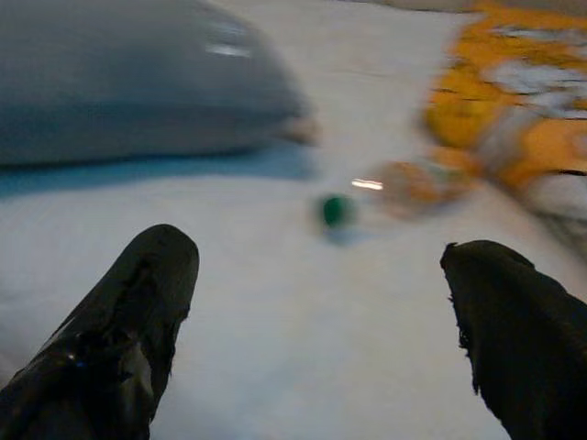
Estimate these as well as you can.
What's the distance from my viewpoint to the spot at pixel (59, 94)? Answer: Around 0.323 m
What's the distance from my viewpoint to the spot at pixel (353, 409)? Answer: Around 0.239 m
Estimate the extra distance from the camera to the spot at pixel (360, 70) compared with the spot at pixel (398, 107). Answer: Around 0.118 m
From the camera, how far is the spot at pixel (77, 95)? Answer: Around 0.325 m
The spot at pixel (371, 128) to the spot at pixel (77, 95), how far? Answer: Around 0.336 m
